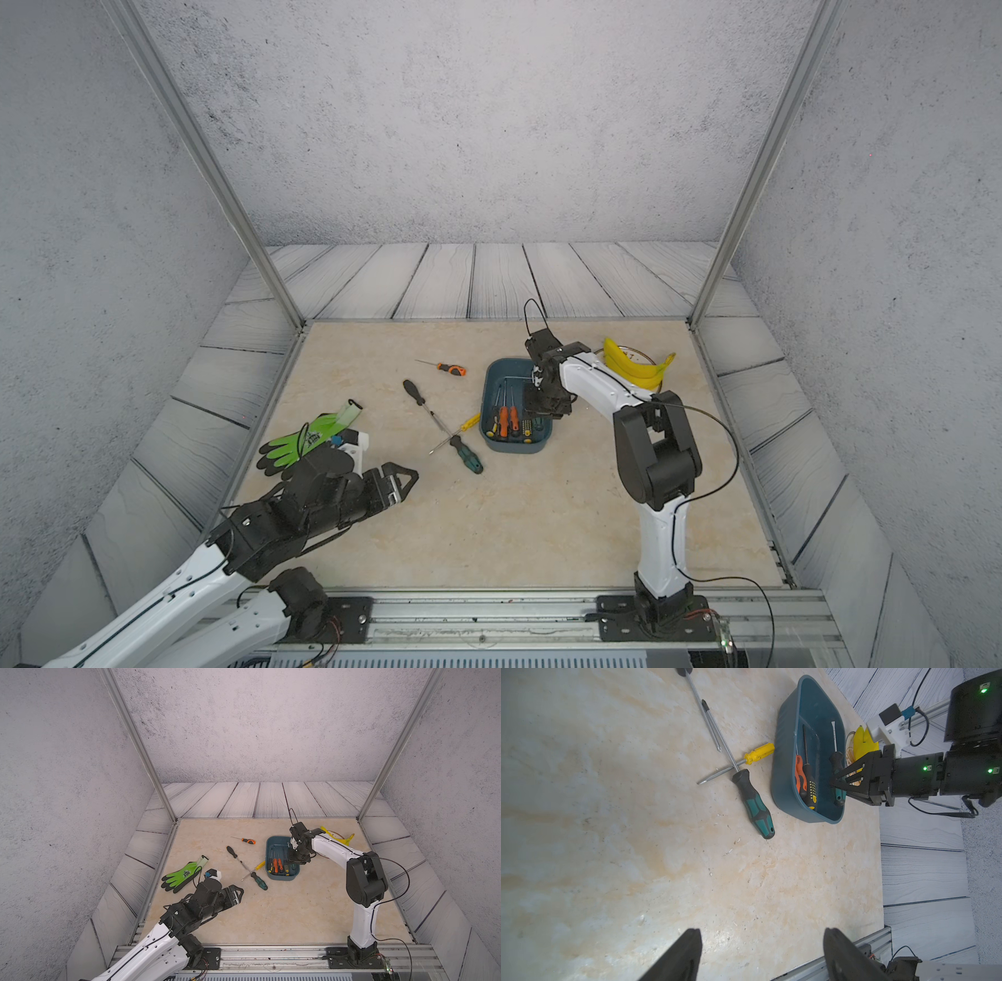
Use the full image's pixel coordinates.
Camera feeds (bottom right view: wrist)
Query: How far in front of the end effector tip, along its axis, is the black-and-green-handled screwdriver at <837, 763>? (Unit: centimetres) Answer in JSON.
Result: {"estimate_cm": 28.7}
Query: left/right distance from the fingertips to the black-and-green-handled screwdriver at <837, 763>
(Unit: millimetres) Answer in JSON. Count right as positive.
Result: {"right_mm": 151}
